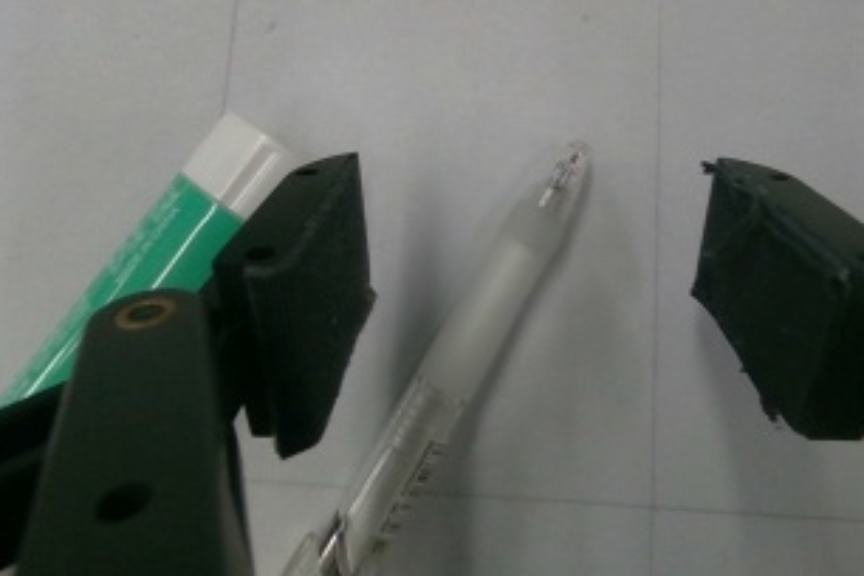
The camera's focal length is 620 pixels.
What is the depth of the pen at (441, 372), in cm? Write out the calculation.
Actual size ~ 1.1 cm
Edge pixels: (423, 361), (473, 393)
Size in the image = sqrt((473 - 423)**2 + (393 - 361)**2) = 59 px
Distance from the camera = focal length * actual size / size in the image = 620 * 1.1 / 59 = 11.6 cm
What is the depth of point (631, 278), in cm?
12.4
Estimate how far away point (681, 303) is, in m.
0.123
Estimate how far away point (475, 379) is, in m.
0.119
